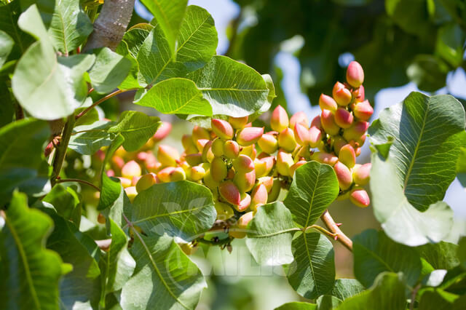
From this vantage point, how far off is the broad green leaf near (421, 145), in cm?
~49.7 centimeters
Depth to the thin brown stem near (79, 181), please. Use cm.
~51.6 centimeters
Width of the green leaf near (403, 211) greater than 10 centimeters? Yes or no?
No
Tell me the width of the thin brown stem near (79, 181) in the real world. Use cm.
~0.2 centimeters
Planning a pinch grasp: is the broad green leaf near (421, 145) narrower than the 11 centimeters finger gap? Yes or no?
Yes
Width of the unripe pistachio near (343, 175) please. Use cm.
~1.1 centimeters
